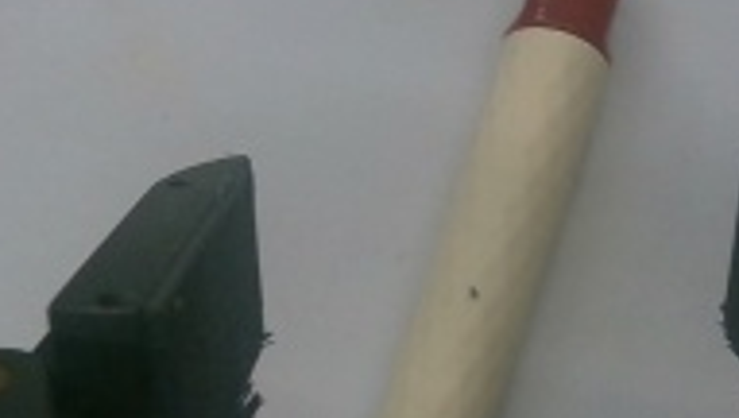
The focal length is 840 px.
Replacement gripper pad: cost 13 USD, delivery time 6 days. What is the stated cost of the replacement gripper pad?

13 USD

How far is the cream handle at <489, 284> away from pixel <543, 392>? Give it in cm. Use a full sentence.

Taking depth into account, the cream handle at <489, 284> and pixel <543, 392> are 2.5 centimetres apart.

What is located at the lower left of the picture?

It is a dark, angular piece that appears to be one of the gripper's fingers.

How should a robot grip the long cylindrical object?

Gently, across its narrow width.

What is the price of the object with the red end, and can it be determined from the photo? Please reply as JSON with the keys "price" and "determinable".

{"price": null, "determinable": false}

